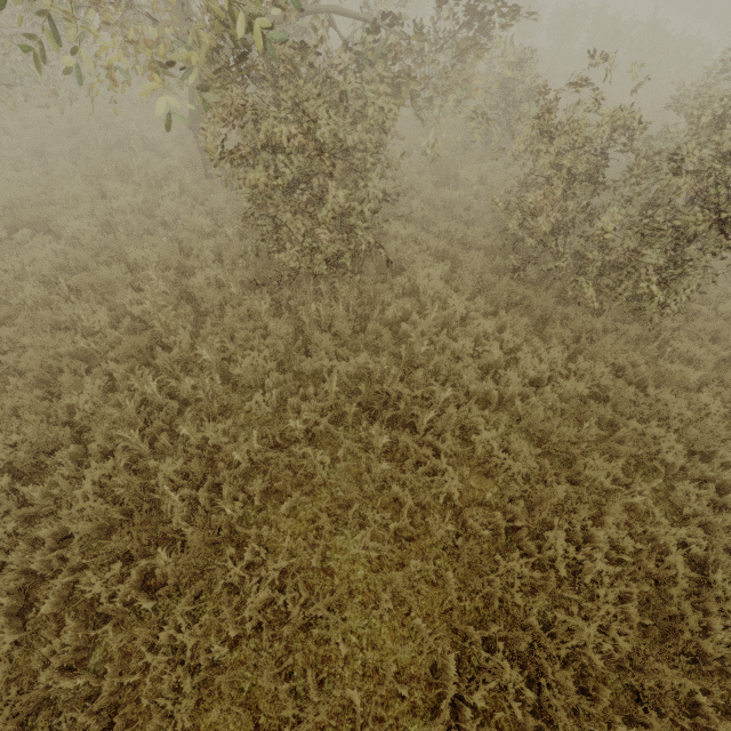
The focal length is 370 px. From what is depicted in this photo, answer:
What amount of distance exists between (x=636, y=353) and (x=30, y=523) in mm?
9992

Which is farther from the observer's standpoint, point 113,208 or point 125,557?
point 113,208

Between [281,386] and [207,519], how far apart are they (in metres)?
2.13

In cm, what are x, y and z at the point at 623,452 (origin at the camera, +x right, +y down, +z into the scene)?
(384, 130, 545)

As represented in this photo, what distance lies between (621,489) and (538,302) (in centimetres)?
338

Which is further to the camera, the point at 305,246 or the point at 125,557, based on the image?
the point at 305,246

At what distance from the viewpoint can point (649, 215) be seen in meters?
4.75

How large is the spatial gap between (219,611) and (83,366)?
4227 mm

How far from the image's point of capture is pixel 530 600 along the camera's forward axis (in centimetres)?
447

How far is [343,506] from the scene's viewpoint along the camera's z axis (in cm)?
502

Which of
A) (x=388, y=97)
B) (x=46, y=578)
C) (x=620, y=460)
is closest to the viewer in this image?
(x=46, y=578)

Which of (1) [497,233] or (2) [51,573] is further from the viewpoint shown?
(1) [497,233]

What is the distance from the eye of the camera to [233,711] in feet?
12.0

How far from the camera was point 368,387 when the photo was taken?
550cm

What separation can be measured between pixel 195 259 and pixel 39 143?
20.9ft

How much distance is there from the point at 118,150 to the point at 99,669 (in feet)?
37.1

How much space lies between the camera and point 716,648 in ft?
13.2

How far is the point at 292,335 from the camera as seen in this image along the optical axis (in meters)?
6.62

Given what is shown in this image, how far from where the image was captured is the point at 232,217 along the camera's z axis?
8344 millimetres

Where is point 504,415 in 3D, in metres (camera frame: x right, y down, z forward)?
(2.23, 0.80, 5.88)

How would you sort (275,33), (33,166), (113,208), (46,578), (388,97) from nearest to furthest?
(275,33)
(46,578)
(388,97)
(113,208)
(33,166)

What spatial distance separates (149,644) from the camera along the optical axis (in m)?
3.96

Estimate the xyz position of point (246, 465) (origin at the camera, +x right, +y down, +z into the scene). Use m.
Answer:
(-1.65, 1.38, 5.04)
